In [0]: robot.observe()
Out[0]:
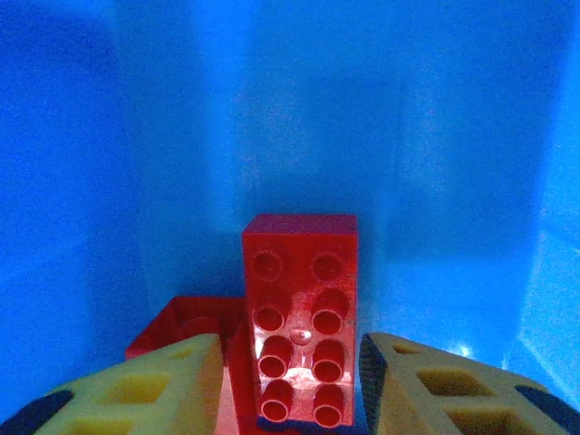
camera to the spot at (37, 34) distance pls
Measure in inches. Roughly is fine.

3 in

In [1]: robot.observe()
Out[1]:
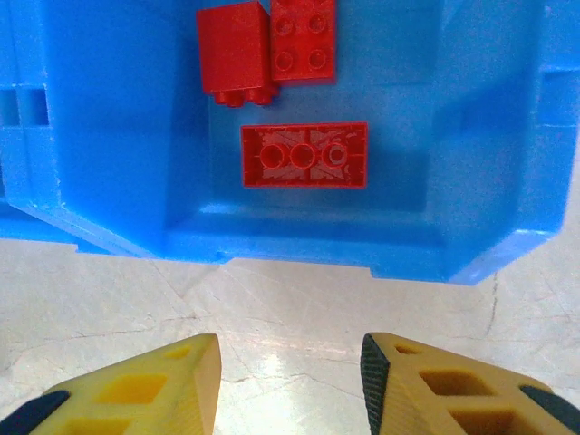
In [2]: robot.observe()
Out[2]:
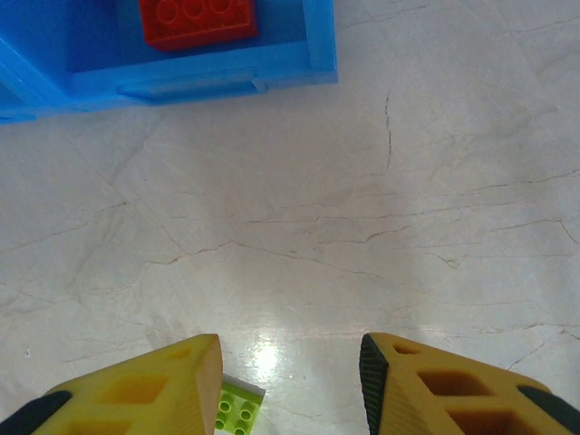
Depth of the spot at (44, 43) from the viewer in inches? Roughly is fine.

7 in

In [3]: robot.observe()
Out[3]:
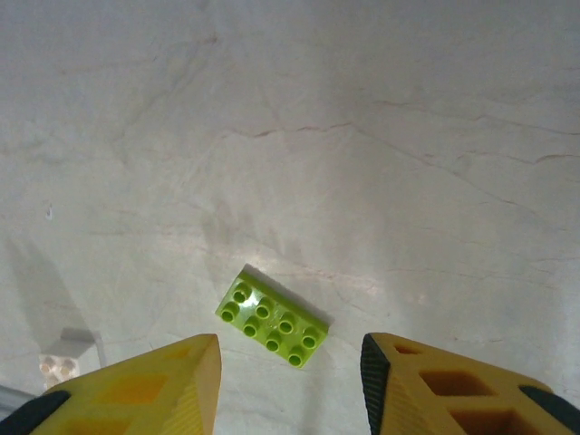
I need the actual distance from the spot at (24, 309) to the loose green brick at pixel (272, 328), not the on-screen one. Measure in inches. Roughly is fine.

8 in

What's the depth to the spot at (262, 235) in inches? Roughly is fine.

8 in

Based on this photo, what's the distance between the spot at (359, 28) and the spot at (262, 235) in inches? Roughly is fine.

5 in

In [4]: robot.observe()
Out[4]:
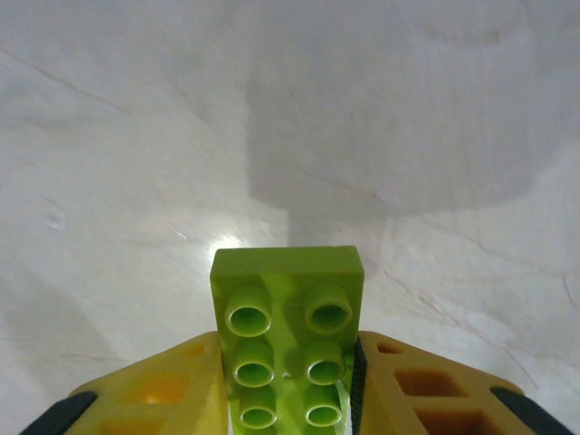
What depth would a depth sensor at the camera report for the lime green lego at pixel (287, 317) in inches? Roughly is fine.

3 in

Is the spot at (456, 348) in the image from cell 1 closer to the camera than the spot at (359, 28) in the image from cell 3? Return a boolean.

false

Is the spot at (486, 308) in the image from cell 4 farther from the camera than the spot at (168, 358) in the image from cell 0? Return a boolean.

true

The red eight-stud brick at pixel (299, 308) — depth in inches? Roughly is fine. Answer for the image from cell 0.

4 in

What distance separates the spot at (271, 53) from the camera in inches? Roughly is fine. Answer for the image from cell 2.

7 in

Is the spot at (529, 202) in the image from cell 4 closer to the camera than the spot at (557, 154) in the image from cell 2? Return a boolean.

true

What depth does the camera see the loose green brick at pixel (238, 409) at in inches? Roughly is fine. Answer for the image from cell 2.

10 in

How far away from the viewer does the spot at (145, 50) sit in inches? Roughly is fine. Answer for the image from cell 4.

4 in

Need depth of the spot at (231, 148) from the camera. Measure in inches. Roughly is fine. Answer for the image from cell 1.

8 in

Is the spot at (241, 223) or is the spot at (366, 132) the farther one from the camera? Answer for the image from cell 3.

the spot at (241, 223)

